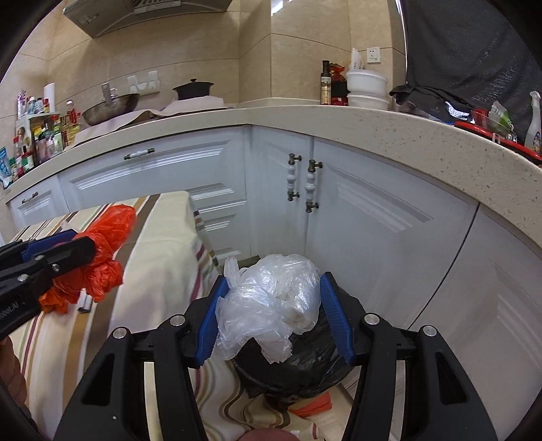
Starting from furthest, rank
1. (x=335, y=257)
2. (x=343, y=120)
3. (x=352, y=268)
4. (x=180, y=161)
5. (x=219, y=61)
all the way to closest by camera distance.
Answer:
(x=219, y=61), (x=180, y=161), (x=335, y=257), (x=352, y=268), (x=343, y=120)

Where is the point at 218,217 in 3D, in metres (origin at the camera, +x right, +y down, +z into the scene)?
(-0.234, -0.046, 0.855)

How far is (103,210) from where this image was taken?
38.8 centimetres

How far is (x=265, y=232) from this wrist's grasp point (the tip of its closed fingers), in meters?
0.725

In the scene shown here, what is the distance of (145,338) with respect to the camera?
0.067 metres

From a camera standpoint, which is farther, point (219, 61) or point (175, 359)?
point (219, 61)

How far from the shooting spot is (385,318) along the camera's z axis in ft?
1.034

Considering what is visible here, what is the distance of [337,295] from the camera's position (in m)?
0.093

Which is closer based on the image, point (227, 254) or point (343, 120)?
point (343, 120)

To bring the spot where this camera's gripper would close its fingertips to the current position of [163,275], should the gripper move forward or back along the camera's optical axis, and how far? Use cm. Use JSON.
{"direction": "forward", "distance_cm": 9.1}

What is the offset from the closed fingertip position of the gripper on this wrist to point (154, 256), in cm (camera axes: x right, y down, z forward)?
(-16.4, 0.3, 11.9)

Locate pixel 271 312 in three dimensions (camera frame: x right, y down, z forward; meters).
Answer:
(-0.001, 0.039, 0.092)

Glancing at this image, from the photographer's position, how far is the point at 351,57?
26.51 inches

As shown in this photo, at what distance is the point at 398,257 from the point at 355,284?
13.4 cm

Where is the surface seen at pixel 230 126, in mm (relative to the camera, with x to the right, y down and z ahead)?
(-159, -370, 679)

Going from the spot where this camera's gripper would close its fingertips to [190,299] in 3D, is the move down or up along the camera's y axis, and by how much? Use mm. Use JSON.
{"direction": "down", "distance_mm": 58}

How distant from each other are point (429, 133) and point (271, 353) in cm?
24.1

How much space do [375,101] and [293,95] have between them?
352mm

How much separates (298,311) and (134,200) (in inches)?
19.25

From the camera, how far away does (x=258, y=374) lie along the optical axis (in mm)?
283

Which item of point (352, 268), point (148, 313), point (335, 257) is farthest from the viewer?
point (335, 257)

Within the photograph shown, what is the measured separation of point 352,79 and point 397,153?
668mm

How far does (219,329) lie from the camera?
0.089 meters

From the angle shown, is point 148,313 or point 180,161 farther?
point 180,161

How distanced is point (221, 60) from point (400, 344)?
4.673ft

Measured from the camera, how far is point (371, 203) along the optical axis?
30.8 cm

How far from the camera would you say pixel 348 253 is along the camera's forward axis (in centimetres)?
39.1
